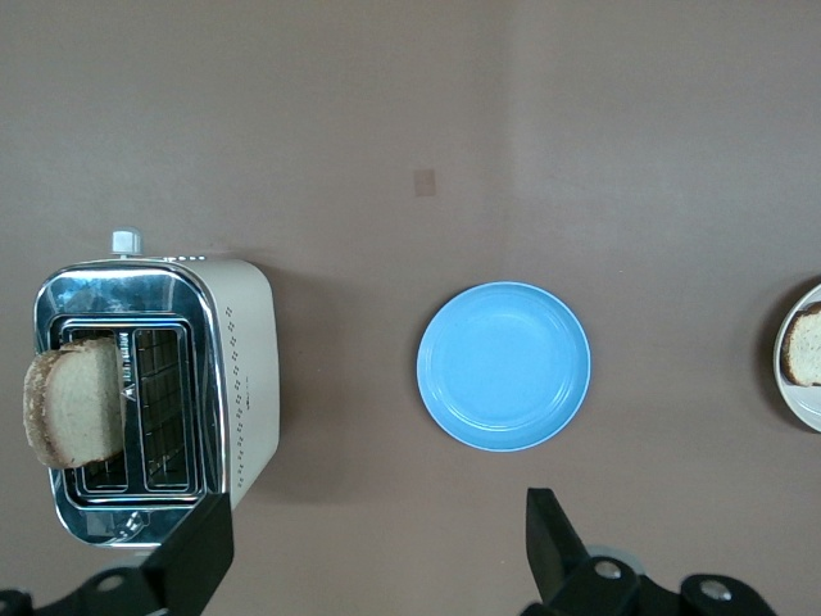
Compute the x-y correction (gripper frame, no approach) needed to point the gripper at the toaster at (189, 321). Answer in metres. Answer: 0.172 metres to the left, then 0.035 metres up
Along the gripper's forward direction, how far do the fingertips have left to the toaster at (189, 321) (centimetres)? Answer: 23.8 centimetres
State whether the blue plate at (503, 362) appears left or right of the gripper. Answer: Right
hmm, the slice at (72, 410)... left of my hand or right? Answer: Left
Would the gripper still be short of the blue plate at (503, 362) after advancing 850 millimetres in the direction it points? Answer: No
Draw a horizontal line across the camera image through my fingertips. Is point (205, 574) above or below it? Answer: Below
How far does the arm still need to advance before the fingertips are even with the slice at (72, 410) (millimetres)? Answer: 216 millimetres
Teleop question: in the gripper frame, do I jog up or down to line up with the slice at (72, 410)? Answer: Down
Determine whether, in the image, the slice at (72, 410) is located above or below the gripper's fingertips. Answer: Above
